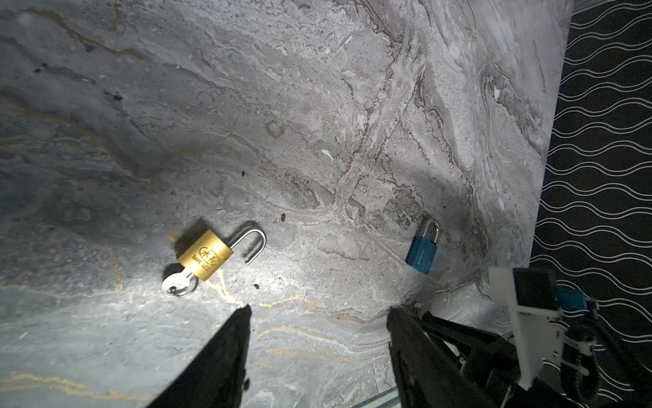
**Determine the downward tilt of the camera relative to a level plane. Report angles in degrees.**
55°

